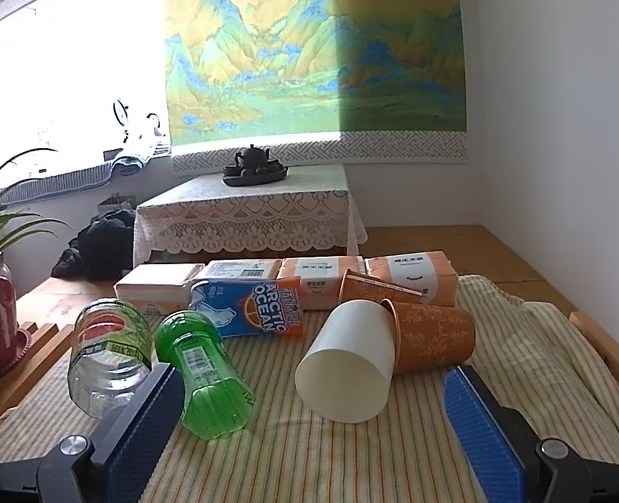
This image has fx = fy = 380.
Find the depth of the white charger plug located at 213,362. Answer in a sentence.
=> There isn't a white charger plug in this view.
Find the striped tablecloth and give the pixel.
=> 311,479
